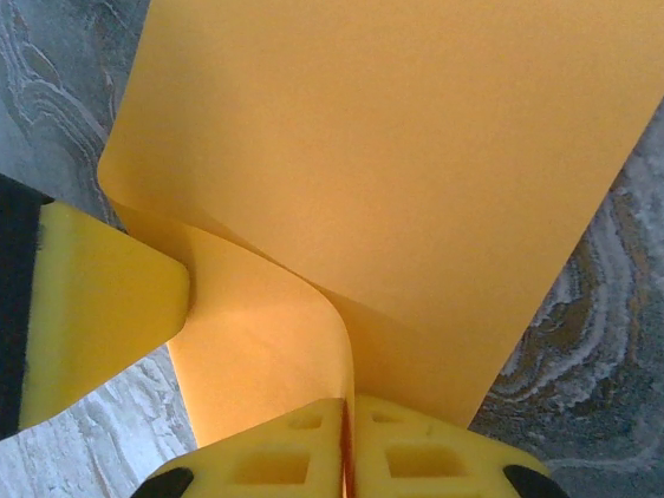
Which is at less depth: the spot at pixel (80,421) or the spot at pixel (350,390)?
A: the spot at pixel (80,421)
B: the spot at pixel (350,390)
B
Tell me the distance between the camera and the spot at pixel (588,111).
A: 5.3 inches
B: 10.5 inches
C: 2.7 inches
C
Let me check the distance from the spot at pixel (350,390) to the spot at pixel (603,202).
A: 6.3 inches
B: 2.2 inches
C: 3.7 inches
B
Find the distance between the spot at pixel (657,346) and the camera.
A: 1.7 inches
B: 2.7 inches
B
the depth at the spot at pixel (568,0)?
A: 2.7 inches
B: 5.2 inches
A
